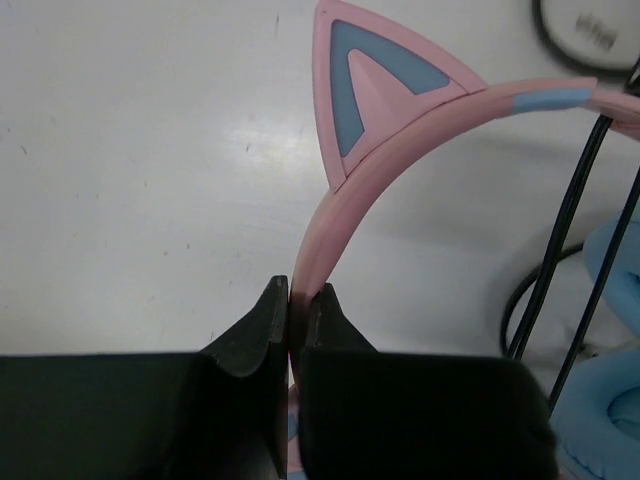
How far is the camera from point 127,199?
380 mm

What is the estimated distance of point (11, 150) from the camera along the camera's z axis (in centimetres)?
39.8

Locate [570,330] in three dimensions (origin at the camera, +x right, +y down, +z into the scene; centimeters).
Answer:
(20.1, 7.0, 31.2)

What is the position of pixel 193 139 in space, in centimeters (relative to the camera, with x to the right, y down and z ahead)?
(-11.5, -9.4, 35.5)

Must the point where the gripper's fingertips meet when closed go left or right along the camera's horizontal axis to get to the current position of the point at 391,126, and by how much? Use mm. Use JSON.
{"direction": "right", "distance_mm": 27}

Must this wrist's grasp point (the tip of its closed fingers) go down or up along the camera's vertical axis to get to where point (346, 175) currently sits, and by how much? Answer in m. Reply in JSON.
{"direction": "up", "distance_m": 0.037}

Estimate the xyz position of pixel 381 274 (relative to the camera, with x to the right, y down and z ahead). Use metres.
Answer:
(0.053, 0.027, 0.339)

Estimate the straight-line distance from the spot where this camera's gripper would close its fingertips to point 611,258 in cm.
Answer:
12.0

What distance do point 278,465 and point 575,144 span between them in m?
0.314

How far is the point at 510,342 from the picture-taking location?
0.319m

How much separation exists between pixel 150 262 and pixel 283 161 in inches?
6.66

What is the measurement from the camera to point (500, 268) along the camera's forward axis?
0.318 metres

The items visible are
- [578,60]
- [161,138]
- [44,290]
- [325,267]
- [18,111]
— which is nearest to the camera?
[325,267]

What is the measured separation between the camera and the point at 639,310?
16.3 centimetres

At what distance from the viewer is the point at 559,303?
12.24 inches

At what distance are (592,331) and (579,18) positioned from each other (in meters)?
0.235

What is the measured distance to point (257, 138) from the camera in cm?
34.2

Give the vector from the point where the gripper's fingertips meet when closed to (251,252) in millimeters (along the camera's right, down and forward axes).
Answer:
(-57, -8, 212)

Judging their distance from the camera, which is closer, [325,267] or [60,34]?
[325,267]

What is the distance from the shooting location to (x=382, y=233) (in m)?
0.334

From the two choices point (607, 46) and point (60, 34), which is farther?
point (60, 34)

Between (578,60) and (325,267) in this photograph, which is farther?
(578,60)

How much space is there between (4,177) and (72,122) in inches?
4.15

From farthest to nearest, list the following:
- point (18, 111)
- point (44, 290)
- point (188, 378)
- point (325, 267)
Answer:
1. point (44, 290)
2. point (18, 111)
3. point (325, 267)
4. point (188, 378)

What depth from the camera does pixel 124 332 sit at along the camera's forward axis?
408mm

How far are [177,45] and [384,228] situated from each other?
24.2 cm

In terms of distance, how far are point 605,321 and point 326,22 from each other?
1.050 ft
